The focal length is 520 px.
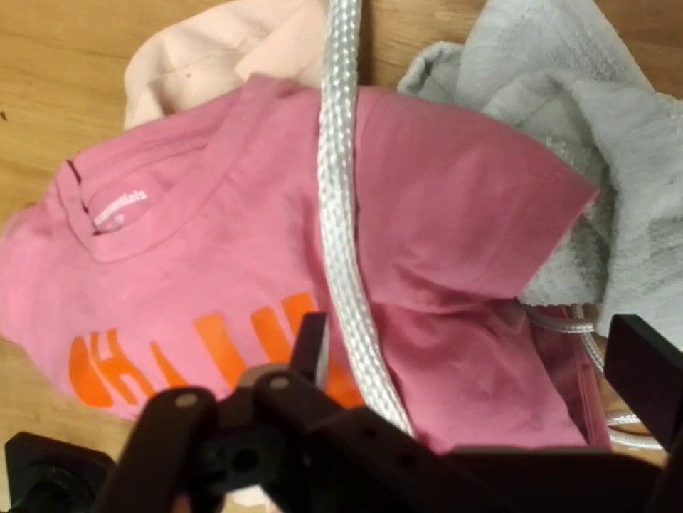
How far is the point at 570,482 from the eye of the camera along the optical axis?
3.38 inches

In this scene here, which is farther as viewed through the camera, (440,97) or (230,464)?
(440,97)

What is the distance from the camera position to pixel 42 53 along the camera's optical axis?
0.272 metres

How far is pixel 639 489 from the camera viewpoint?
0.083 meters

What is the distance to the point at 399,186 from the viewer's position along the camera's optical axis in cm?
18.6

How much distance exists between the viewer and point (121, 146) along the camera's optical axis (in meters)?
0.222

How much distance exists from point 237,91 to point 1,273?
0.170 meters

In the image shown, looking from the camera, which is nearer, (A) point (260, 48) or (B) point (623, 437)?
(A) point (260, 48)

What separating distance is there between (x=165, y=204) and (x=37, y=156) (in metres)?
0.126

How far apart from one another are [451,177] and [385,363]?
0.262ft

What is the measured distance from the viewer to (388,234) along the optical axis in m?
0.192

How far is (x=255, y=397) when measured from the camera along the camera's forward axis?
112mm

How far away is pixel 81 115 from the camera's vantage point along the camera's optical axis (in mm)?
279

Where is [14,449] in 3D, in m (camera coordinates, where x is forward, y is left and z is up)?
(0.363, 0.219, -0.130)

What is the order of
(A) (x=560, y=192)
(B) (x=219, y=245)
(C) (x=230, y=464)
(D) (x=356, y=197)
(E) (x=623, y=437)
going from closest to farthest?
(C) (x=230, y=464)
(A) (x=560, y=192)
(D) (x=356, y=197)
(B) (x=219, y=245)
(E) (x=623, y=437)

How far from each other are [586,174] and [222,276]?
0.474 ft

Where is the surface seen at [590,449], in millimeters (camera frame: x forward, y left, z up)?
(95, -47, -36)
